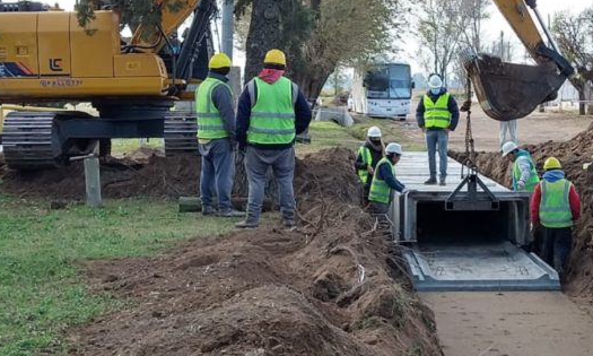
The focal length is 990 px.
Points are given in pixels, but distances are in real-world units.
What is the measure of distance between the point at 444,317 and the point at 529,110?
395 cm

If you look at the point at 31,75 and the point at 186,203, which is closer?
the point at 186,203

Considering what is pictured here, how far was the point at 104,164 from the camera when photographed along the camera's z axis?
53.6ft

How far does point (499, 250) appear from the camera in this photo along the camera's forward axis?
44.6 feet

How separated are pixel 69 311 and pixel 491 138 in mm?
32107

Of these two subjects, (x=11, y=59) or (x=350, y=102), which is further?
(x=350, y=102)

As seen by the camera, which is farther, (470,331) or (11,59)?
(11,59)

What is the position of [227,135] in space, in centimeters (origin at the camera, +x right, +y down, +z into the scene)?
(-82, -51, 1181)

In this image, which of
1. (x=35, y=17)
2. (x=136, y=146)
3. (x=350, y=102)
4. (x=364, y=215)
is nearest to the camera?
(x=364, y=215)

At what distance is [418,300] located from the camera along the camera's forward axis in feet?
33.4

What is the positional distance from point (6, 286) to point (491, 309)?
563 centimetres

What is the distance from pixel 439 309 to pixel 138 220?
361 centimetres

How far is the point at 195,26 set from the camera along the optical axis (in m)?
15.1

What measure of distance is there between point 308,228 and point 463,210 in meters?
3.57

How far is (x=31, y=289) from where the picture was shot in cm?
733

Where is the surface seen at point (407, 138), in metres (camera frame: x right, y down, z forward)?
(3.97, -1.42, 35.60)

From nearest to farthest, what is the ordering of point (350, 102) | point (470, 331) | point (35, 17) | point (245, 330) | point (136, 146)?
point (245, 330) → point (470, 331) → point (35, 17) → point (136, 146) → point (350, 102)

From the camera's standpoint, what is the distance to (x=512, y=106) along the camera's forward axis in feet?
44.2

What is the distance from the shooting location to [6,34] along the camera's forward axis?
1445 centimetres

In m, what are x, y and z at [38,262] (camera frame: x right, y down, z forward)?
(-2.18, 0.72, 8.38)

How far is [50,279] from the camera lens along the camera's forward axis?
774 centimetres

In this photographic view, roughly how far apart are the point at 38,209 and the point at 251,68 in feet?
10.9

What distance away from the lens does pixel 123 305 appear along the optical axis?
6.83m
